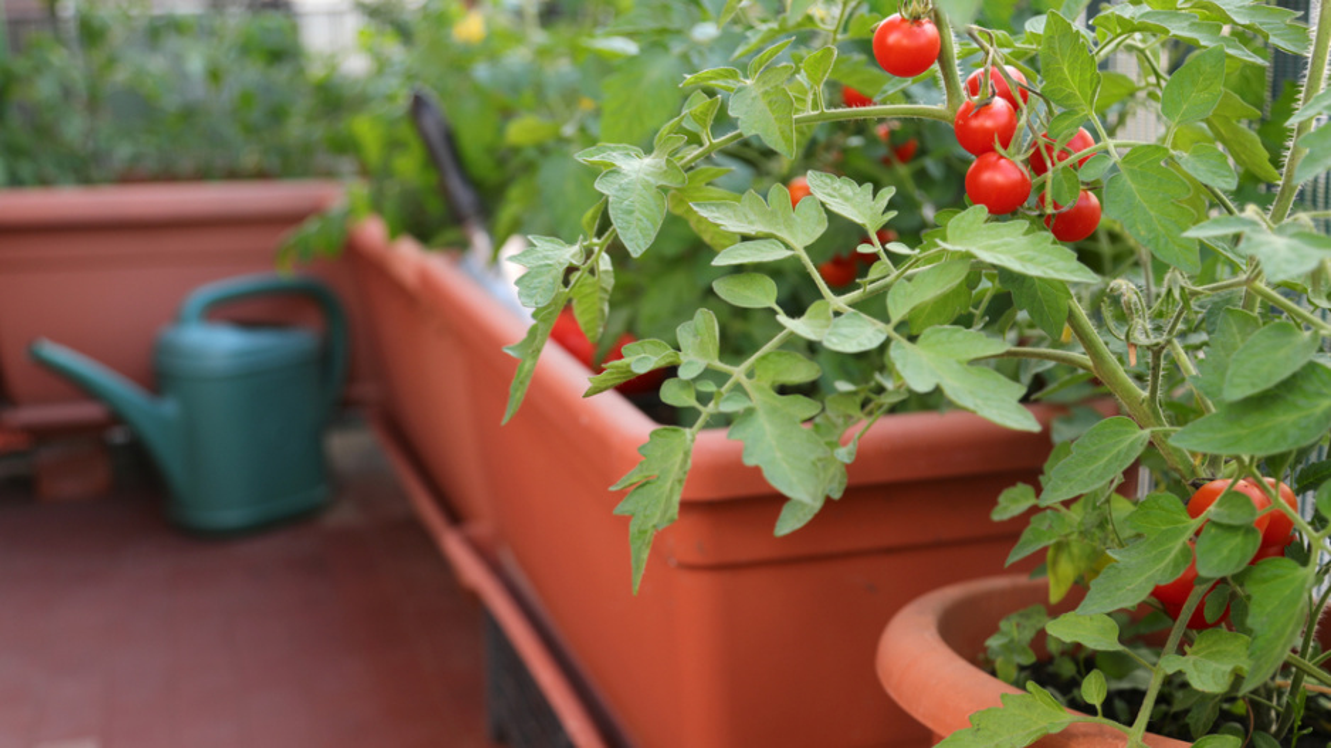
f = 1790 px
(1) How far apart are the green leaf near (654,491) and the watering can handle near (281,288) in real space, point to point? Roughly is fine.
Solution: 1.3 m
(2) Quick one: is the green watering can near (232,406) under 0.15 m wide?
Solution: no
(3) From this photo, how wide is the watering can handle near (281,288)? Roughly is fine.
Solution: 0.2 m
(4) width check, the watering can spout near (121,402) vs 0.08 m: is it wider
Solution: no
